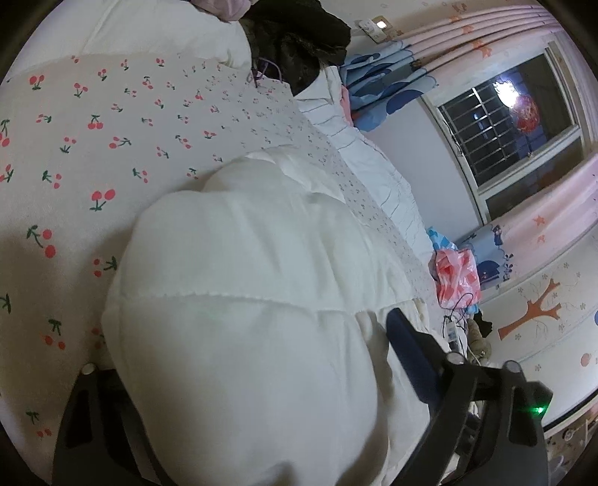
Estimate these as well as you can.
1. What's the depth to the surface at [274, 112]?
That's 38.0 centimetres.
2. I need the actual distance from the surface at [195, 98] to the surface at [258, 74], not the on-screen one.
Just about 30.2 centimetres.
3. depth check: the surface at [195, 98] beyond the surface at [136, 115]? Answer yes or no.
Yes
